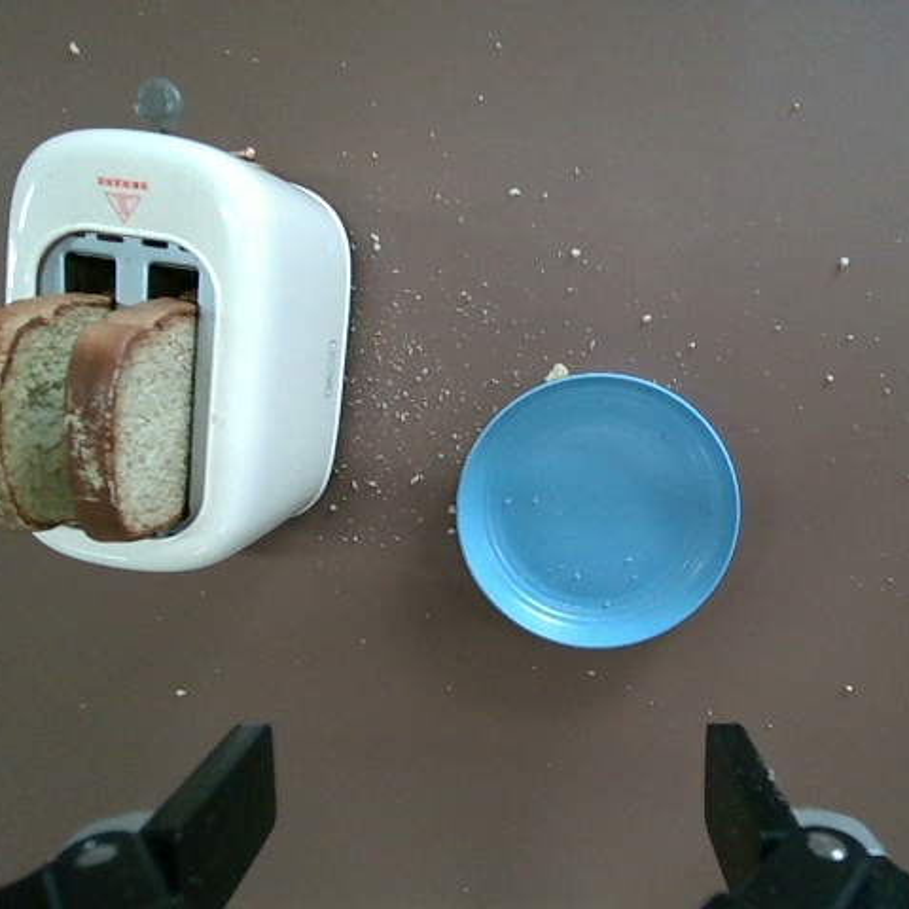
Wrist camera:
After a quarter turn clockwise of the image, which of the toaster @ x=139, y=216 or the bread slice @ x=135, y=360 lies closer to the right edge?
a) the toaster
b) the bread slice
a
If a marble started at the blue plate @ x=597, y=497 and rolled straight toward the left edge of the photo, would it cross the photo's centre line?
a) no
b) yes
b
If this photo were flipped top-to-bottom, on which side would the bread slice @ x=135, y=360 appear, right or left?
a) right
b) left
b
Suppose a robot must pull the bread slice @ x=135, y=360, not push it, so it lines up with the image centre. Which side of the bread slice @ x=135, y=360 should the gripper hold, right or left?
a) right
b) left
a
